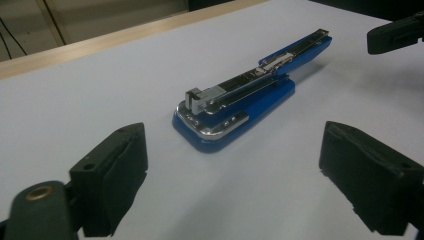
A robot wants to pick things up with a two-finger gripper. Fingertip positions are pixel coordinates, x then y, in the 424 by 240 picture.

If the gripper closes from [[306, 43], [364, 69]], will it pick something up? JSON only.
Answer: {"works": false, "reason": "slips"}

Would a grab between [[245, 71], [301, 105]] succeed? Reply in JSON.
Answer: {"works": true}

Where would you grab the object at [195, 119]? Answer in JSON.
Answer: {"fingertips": [[239, 70], [302, 111]]}

